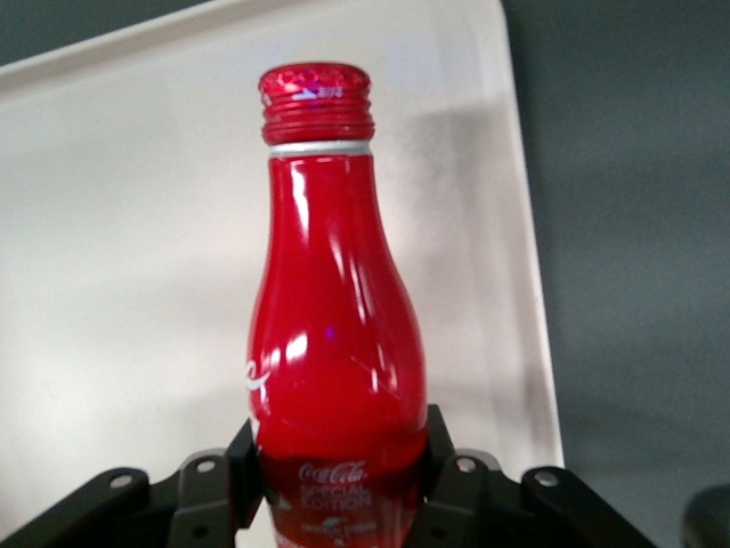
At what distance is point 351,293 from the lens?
4.21 inches

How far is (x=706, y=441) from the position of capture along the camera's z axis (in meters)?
0.172

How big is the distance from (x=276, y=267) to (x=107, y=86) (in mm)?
147

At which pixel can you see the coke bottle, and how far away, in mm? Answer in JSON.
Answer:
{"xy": [331, 331], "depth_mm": 107}

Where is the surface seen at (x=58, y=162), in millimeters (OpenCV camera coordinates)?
(-144, -52, 202)

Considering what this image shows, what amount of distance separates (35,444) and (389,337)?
0.231 meters

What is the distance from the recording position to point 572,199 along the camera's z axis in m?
0.164

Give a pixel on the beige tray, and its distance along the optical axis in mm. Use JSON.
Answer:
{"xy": [126, 227], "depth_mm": 201}

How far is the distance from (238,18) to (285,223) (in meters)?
0.116

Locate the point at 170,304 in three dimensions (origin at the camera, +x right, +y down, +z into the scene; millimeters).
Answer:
(-93, 14, 203)

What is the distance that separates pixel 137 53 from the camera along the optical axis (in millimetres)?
185

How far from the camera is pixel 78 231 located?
0.206 m

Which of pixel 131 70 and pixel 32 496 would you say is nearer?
pixel 131 70

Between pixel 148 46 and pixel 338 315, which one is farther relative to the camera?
pixel 148 46

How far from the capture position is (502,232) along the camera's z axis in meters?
0.169

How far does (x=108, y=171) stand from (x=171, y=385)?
0.103 metres

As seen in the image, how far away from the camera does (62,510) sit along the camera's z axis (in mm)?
92

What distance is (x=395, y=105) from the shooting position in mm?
170
